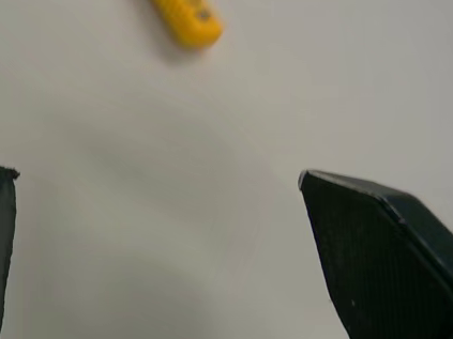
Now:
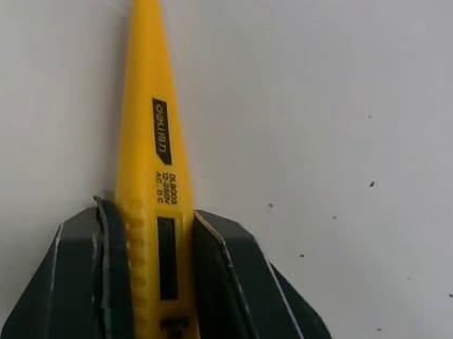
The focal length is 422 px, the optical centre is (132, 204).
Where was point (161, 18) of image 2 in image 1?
out of view
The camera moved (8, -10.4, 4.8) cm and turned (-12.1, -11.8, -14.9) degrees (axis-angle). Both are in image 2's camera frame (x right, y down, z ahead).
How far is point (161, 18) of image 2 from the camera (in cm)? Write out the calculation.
Match in image 1: out of view, so can't triangulate
Estimated depth: about 11.1 cm
